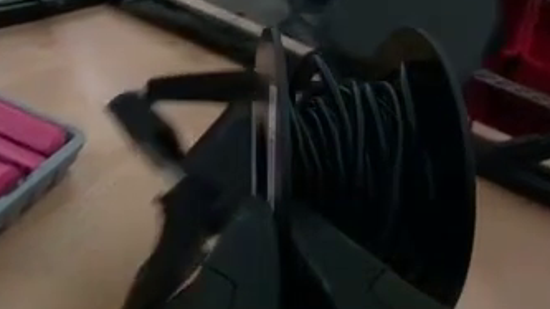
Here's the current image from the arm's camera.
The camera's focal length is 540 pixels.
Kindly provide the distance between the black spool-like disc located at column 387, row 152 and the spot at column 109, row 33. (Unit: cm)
52 centimetres
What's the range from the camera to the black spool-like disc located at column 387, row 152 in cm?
13 centimetres
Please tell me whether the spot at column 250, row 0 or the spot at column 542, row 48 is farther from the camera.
the spot at column 250, row 0
